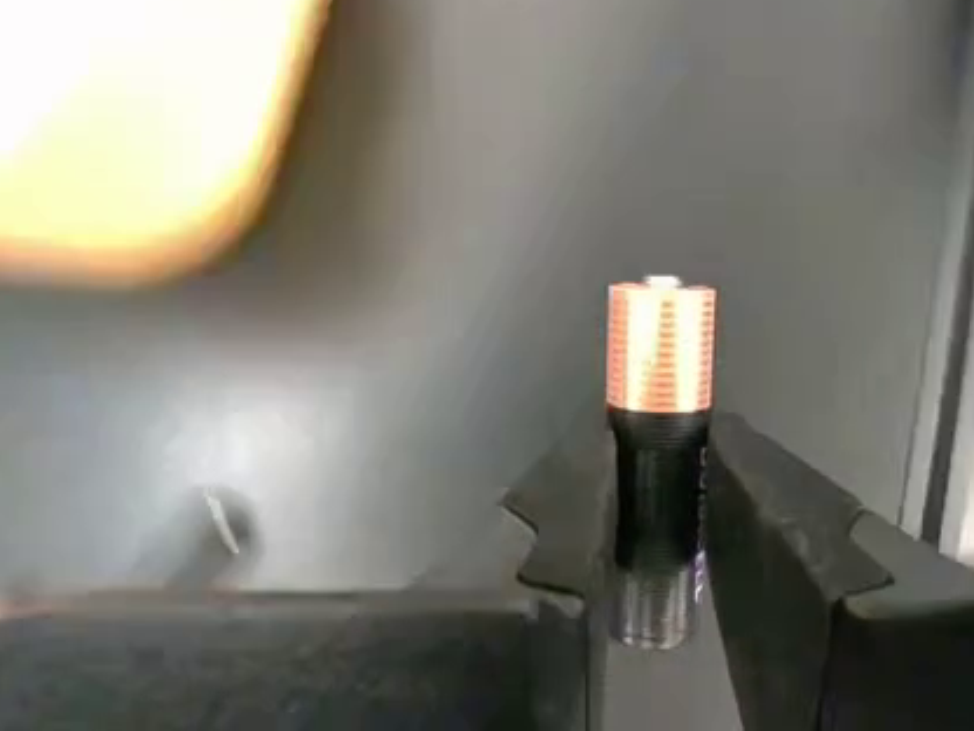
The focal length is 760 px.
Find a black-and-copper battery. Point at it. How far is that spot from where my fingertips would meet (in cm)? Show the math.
Where the fingertips would meet: at (653, 449), depth ≈ 11.0 cm
Black-and-copper battery: at (661, 310), depth ≈ 9.5 cm
Ahead = object depth - fingertip depth = 9.5 - 11.0 = -1.5 cm
Right of the fingertips ≈ 0.0 cm
Down from the fingertips ≈ -2.0 cm
Straight-line distance = √(ahead² + right² + down²) = √((-1.5)² + 0.0² + (-2.0)²) = 2.5 cm
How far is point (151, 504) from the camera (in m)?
0.208
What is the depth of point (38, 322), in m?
0.211
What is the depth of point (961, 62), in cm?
26.5
